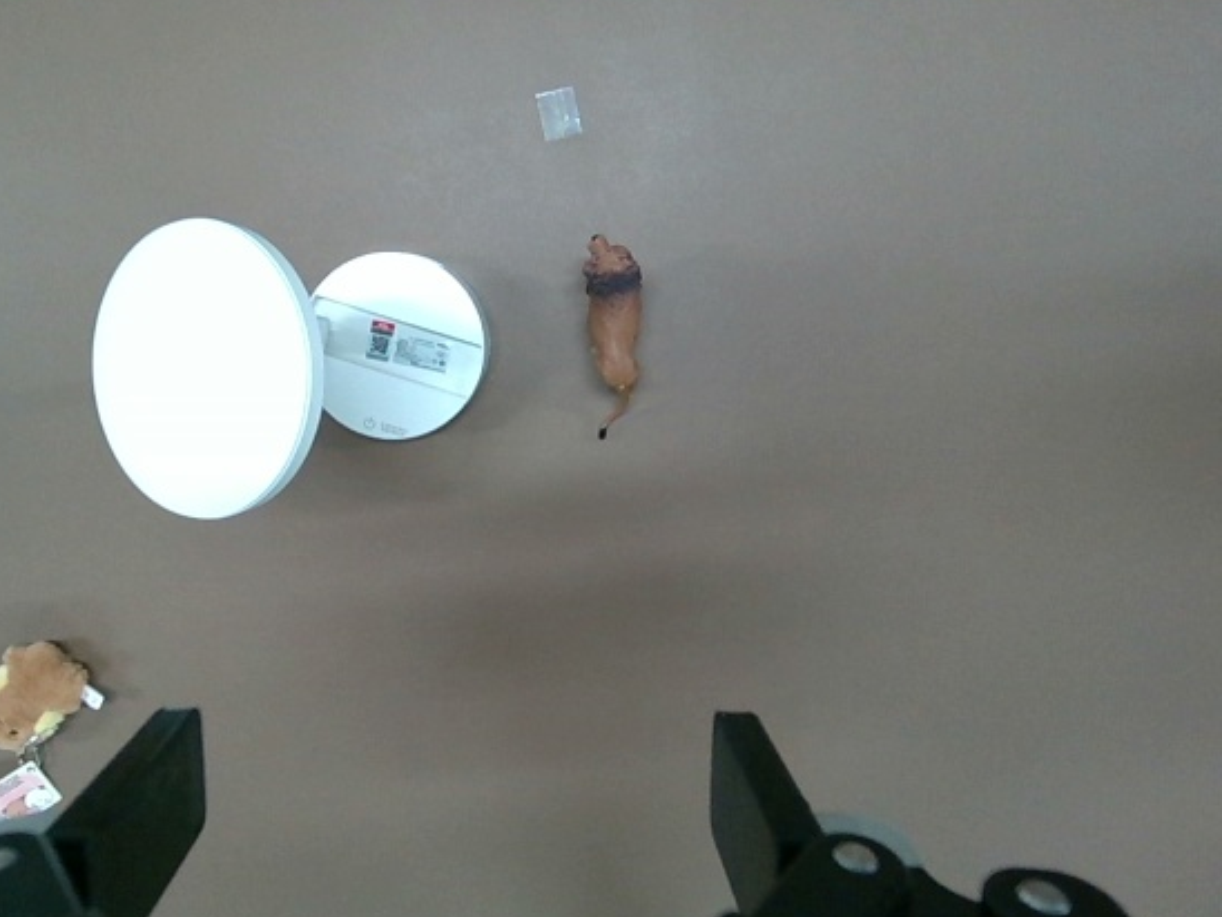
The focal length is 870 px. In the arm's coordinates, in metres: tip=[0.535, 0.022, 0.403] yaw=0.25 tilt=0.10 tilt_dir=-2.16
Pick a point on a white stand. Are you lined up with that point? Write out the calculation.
White stand: at (398, 344)
Spot straight below the gripper: (545, 403)
Error right in the picture ≈ -0.090 m
Error up in the picture ≈ 0.043 m
Picture right, in the arm's axes = (cos(yaw), sin(yaw)) = (cos(0.25), sin(0.25)) = (0.969, 0.247)
Picture up, in the arm's axes = (-sin(yaw), cos(yaw)) = (-0.247, 0.969)
Move = error right × picture right + error up × picture up = -0.090 × (0.969, 0.247) + 0.043 × (-0.247, 0.969) = (-0.098, 0.019) m
Target = tip + move = (0.535, 0.022) + (-0.098, 0.019) = (0.437, 0.041) m
Length of the move = √((-0.098)² + 0.019²) = 0.100 m
Lined up (within 0.02 m)? 0.100 ≥ 0.02, so no
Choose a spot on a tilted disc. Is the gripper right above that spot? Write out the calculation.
Tilted disc: at (208, 367)
Spot straight below the gripper: (545, 403)
Error right in the picture ≈ -0.120 m
Error up in the picture ≈ 0.053 m
Picture right, in the arm's axes = (cos(yaw), sin(yaw)) = (cos(0.25), sin(0.25)) = (0.969, 0.247)
Picture up, in the arm's axes = (-sin(yaw), cos(yaw)) = (-0.247, 0.969)
Move = error right × picture right + error up × picture up = -0.120 × (0.969, 0.247) + 0.053 × (-0.247, 0.969) = (-0.129, 0.022) m
Target = tip + move = (0.535, 0.022) + (-0.129, 0.022) = (0.406, 0.044) m
Length of the move = √((-0.129)² + 0.022²) = 0.131 m
Lined up (within 0.02 m)? 0.131 ≥ 0.02, so no
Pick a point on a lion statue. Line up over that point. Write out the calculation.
Lion statue: at (616, 320)
Spot straight below the gripper: (545, 403)
Error right in the picture ≈ 0.044 m
Error up in the picture ≈ 0.057 m
Picture right, in the arm's axes = (cos(yaw), sin(yaw)) = (cos(0.25), sin(0.25)) = (0.969, 0.247)
Picture up, in the arm's axes = (-sin(yaw), cos(yaw)) = (-0.247, 0.969)
Move = error right × picture right + error up × picture up = 0.044 × (0.969, 0.247) + 0.057 × (-0.247, 0.969) = (0.029, 0.066) m
Target = tip + move = (0.535, 0.022) + (0.029, 0.066) = (0.564, 0.088) m
Length of the move = √(0.029² + 0.066²) = 0.072 m
Lined up before moving (within 0.02 m)? 0.072 ≥ 0.02, so no
